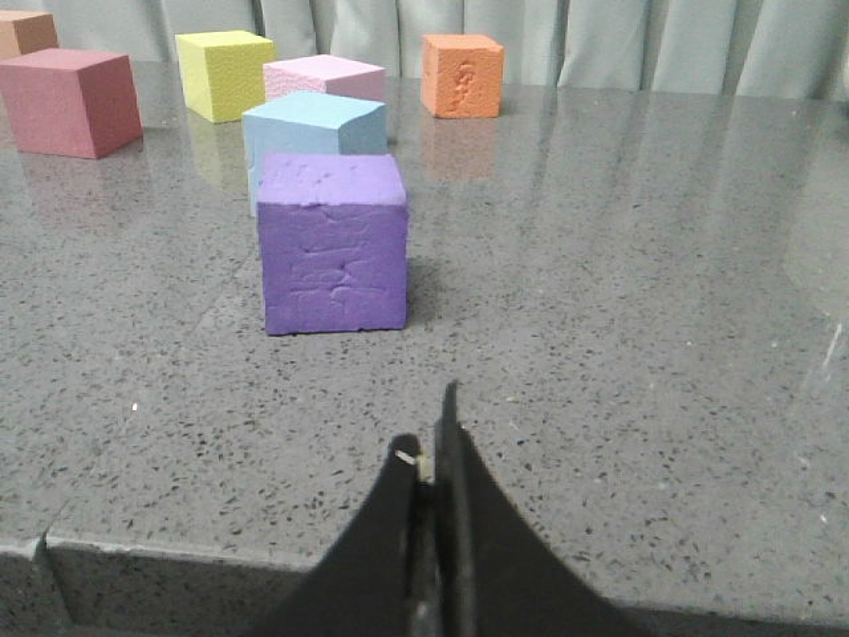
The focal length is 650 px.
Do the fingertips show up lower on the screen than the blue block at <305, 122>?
Yes.
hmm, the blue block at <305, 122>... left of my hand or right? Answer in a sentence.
Aligning the TCP with the blue block at <305, 122> requires a shift to the left.
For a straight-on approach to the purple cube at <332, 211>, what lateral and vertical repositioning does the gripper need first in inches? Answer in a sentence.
The alignment correction needed for the purple cube at <332, 211> in the gripper frame is 1.5 inches to the left and 0.6 inches up.
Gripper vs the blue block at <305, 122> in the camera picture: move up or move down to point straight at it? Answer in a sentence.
For the fingers to point right at the blue block at <305, 122>, the wrist-cam view says move up.
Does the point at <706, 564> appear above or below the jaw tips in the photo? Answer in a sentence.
In the photo, the point at <706, 564> is below the jaw tips.
